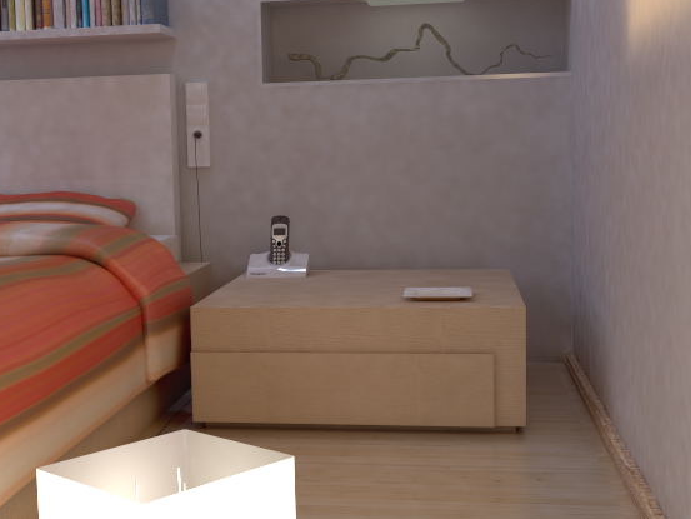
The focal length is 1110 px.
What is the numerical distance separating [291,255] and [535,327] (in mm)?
853

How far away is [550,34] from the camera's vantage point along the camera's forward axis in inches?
155

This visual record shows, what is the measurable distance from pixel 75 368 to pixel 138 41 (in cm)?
187

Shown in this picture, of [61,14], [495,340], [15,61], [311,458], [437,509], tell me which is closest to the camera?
[437,509]

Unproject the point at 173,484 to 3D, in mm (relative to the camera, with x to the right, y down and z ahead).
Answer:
(-253, 331, 1611)

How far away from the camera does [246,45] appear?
374 cm

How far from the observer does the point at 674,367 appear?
6.54 feet

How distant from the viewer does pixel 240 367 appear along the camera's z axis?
9.45 feet

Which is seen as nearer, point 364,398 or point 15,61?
point 364,398

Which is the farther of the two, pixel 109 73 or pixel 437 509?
pixel 109 73

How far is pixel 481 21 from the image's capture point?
3.95 metres

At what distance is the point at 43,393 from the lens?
6.51ft

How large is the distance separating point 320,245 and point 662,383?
6.02 feet

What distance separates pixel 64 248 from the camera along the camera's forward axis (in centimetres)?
273

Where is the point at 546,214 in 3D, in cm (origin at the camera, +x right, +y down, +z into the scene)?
(66, -15, 371)

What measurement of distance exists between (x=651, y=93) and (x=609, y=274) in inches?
28.2

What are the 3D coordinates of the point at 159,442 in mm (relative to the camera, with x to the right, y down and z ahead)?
(-269, 264, 1587)

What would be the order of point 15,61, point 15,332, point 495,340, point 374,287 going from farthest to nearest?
point 15,61 > point 374,287 > point 495,340 > point 15,332

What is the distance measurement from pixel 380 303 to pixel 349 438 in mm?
360

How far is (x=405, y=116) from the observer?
371 cm

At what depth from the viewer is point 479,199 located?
3.72 meters

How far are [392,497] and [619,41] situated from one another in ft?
3.81

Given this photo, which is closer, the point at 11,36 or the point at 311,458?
the point at 311,458
